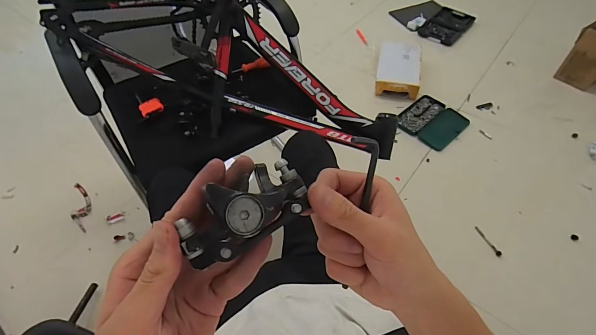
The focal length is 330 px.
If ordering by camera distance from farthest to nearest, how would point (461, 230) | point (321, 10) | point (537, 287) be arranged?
1. point (321, 10)
2. point (461, 230)
3. point (537, 287)

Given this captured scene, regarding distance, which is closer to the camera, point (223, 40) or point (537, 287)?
point (223, 40)

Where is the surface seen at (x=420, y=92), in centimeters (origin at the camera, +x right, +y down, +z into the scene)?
(55.8, -34.1, 148.6)

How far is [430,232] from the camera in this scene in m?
1.147

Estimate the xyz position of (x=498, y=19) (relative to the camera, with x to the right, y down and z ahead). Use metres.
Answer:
(1.124, -0.833, 1.830)

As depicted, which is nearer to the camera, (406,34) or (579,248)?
(579,248)

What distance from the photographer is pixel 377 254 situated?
21.5cm

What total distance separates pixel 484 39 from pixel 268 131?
1.497 meters

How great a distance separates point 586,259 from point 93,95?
4.705 feet

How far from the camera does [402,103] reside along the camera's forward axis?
4.859 feet

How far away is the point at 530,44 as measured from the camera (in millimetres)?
1686

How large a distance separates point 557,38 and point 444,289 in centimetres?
205.8

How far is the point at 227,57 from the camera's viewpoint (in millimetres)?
798

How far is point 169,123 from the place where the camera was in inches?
31.52

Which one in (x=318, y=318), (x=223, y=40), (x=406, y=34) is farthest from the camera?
(x=406, y=34)

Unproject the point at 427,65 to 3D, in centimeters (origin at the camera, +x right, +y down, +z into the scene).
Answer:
(61.1, -48.0, 153.2)

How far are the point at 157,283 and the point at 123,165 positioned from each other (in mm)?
648

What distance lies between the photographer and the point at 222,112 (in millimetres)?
800

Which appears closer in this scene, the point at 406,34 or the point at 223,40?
the point at 223,40

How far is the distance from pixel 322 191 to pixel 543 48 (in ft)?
6.517

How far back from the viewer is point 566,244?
104.8cm

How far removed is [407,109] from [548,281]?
0.807 meters

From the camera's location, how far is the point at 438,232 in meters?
1.132
